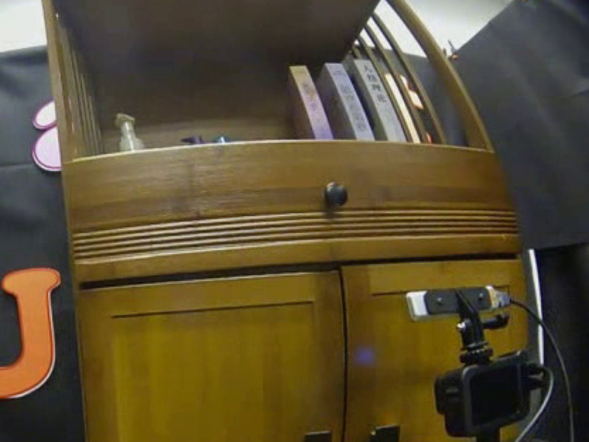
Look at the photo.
Quick one: depth of the shoe cabinet near (286, 247) (cm)?

46.1

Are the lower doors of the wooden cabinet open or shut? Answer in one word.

Shut

Quick one: depth of point (334, 321) (cm)?

46.0

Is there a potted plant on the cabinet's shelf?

No, there is no potted plant on the shelf.

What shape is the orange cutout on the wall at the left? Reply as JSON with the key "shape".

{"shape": "letter J"}

